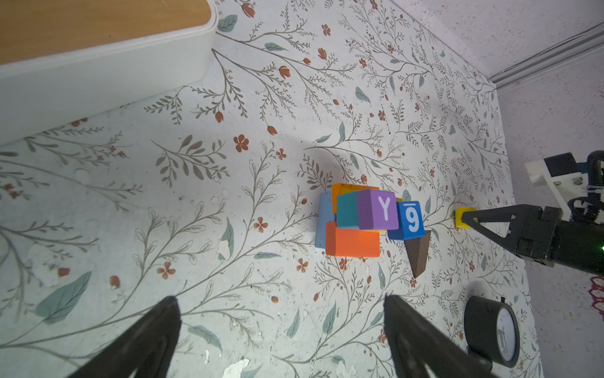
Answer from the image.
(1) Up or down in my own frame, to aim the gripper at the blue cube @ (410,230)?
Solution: down
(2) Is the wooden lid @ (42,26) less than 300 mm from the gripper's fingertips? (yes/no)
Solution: yes
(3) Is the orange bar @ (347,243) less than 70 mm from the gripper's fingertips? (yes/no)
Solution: no
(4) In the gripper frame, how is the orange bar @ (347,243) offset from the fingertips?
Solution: right by 62 mm / down by 48 mm / forward by 97 mm
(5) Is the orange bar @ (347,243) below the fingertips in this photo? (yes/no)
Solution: no
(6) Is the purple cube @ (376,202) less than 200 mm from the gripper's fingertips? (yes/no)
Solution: yes
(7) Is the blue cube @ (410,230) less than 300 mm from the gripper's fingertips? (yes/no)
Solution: yes
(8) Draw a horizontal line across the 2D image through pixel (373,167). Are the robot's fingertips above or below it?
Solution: below
